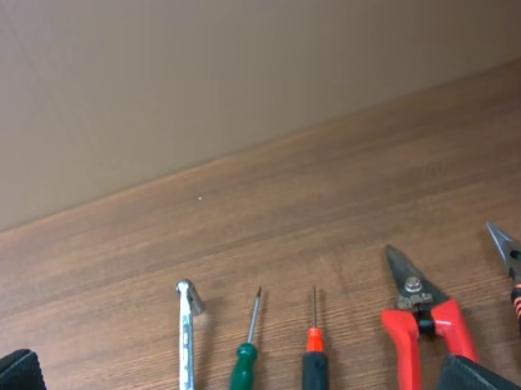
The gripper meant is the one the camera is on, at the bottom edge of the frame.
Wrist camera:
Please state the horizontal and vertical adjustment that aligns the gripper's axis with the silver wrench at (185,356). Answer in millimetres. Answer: Left 42 millimetres, down 151 millimetres
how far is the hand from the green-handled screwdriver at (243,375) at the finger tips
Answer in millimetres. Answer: 198 millimetres
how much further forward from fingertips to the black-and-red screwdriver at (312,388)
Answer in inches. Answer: 4.6 inches
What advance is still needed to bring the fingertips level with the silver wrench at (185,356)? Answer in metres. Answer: 0.169 metres
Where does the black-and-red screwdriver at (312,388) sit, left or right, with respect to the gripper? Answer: Right
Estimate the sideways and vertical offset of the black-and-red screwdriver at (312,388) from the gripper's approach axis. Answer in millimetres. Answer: Right 45 millimetres, down 128 millimetres
